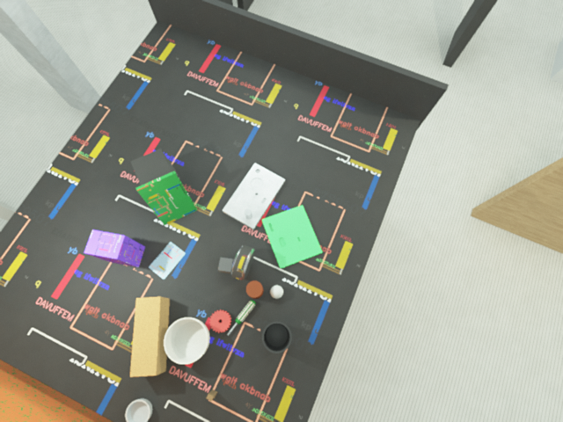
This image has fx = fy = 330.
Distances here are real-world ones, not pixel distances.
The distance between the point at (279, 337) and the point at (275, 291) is 0.113 metres.
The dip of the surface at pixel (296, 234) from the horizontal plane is 2°.
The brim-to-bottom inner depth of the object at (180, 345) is 0.052 metres.
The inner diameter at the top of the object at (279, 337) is 0.058 metres.
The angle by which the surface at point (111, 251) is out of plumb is 90°.
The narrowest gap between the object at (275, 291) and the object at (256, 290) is 0.019 metres.
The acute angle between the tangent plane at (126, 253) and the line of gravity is 0°.
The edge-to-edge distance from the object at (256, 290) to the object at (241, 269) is 0.016 metres.
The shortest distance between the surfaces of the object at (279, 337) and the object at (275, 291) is 0.057 metres.
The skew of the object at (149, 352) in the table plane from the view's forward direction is 6°.
